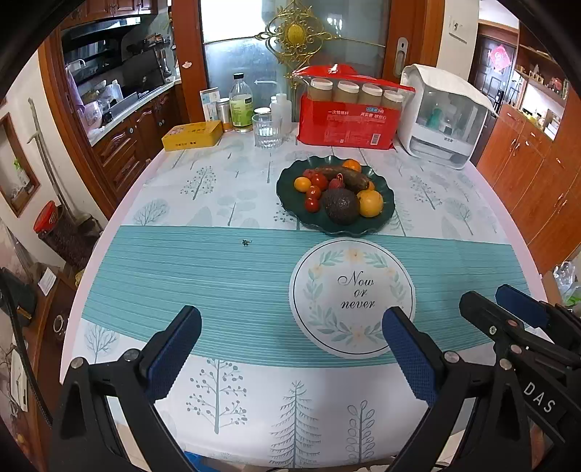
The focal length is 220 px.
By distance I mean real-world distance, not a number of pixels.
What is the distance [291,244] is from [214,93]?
0.62m

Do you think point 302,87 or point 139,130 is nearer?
point 302,87

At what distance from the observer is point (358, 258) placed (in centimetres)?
36.2

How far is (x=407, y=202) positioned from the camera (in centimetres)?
45.1

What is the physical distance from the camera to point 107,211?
3.385 ft

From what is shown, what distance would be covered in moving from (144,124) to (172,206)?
149.0 centimetres

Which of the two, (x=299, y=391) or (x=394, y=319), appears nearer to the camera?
(x=394, y=319)

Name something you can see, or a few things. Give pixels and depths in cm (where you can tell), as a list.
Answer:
- glass (267, 130)
- yellow tin (191, 135): 56.6 cm
- yellow-orange fruit (370, 203): 37.8 cm
- avocado (340, 205): 36.4 cm
- dark green scalloped plate (291, 198): 42.4 cm
- brown sweet potato (345, 176): 42.1 cm

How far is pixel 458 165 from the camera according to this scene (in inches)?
21.85

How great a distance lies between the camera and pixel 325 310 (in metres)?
0.31

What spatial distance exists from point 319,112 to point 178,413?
2.180ft

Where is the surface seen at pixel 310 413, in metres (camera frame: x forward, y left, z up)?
(0.222, -0.027, -0.209)

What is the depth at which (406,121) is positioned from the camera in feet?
1.75

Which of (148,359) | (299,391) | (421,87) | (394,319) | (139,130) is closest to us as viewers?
(148,359)

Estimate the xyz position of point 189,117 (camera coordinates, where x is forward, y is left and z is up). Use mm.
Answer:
(669, 370, 477)

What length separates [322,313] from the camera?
30.6 cm

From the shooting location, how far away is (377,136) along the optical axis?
550 mm

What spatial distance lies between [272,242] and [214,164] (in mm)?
305
